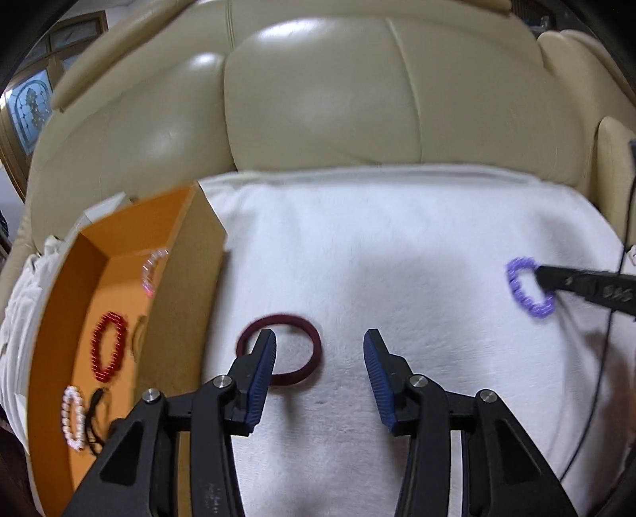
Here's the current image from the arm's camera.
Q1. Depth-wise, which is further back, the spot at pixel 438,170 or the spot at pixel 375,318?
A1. I think the spot at pixel 438,170.

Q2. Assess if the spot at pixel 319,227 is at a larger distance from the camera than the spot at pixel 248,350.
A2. yep

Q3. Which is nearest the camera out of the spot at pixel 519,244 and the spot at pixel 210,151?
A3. The spot at pixel 519,244 is in front.

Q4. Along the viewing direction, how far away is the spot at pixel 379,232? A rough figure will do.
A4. It's roughly 0.20 meters from the lens.

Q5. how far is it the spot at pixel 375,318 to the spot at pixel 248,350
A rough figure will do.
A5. Roughly 0.08 meters in a straight line.

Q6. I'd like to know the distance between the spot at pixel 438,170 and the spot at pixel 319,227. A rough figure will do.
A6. Approximately 0.17 meters.

